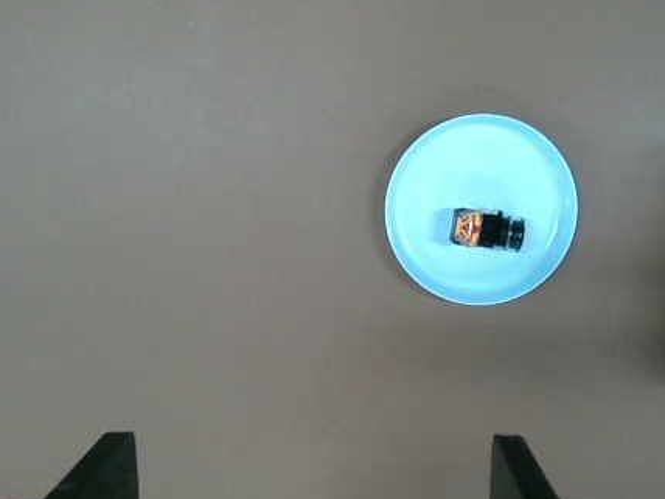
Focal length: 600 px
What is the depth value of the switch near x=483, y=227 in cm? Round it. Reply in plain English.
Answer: The camera depth at the switch near x=483, y=227 is 56 centimeters.
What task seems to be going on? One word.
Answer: Picking
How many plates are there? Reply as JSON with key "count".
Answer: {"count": 1}
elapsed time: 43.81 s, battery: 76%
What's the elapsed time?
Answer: The elapsed time is 43.81 s.
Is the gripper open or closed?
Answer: It's open.
